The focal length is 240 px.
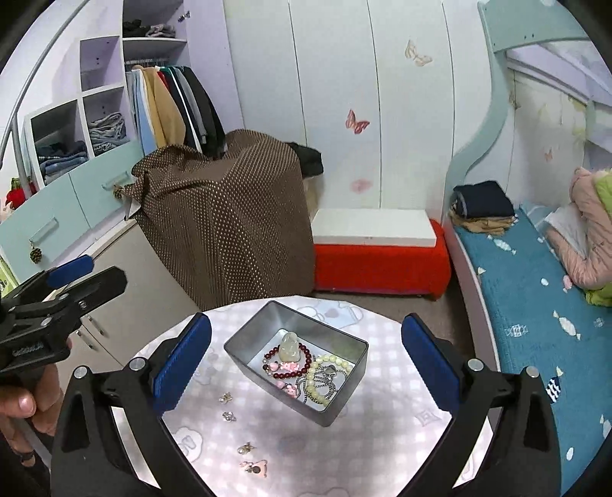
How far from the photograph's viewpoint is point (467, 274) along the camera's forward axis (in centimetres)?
80.8

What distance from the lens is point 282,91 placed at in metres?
1.044

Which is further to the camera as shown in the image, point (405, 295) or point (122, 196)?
point (405, 295)

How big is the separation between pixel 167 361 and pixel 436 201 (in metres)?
1.401

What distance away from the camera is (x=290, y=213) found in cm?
90.8

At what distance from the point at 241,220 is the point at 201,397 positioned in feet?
1.614

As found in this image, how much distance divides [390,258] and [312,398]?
91.5cm

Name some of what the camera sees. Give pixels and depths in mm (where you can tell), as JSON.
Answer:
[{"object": "brown dotted cloth", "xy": [225, 226], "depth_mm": 642}, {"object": "cream bead bracelet", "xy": [325, 377]}, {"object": "pale jade pendant", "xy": [290, 346], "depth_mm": 303}, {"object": "round white table", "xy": [298, 459]}, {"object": "grey metal tin", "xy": [331, 411], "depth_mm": 197}, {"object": "blue mattress", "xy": [535, 325]}]

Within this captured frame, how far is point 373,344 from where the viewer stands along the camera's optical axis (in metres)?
0.300

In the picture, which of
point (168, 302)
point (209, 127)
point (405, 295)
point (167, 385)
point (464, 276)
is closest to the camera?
point (167, 385)

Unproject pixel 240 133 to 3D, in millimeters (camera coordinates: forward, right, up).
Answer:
(1057, -329, 578)

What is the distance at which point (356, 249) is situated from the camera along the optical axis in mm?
1093

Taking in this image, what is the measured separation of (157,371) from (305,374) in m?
0.253

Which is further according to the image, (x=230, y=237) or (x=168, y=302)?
(x=168, y=302)

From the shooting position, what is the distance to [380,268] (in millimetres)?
1110

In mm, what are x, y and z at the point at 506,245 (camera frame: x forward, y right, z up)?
(790, 916, 16)

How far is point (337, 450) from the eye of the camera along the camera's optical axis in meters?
0.187

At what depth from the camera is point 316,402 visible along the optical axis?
0.240 meters
